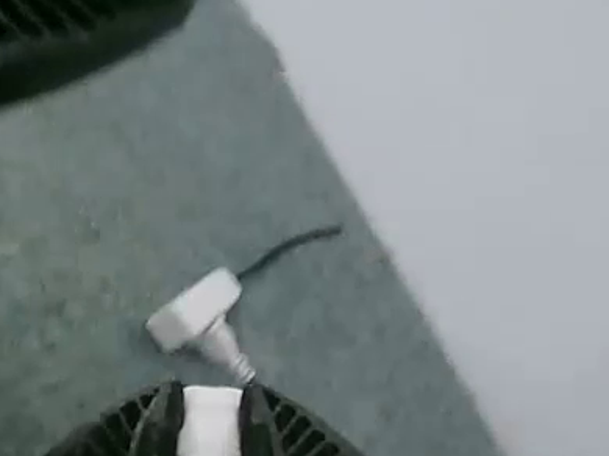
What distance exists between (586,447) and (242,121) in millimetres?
310

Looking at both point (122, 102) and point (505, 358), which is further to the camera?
point (505, 358)

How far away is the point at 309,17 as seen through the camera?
1.700 feet

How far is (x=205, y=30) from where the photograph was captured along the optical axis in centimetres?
50.7

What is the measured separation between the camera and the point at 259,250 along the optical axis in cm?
43.6

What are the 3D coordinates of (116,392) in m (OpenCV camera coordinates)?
(-0.090, 0.079, 0.329)

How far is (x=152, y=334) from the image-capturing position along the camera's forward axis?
35.7 cm

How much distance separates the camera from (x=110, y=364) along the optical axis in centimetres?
33.5

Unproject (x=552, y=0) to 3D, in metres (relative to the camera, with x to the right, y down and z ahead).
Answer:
(0.139, -0.128, 0.418)

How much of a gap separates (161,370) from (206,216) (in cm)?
10.7

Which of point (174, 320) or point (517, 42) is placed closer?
point (174, 320)

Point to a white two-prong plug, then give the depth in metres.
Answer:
[200, 455], 0.114 metres

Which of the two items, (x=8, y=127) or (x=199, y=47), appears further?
(x=199, y=47)

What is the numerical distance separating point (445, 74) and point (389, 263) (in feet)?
0.44

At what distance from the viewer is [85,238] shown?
0.36 meters

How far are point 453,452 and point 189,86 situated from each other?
0.971 feet

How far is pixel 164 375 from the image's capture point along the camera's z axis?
1.150 feet

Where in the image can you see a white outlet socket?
[191,309]

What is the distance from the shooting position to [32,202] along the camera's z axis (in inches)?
13.79
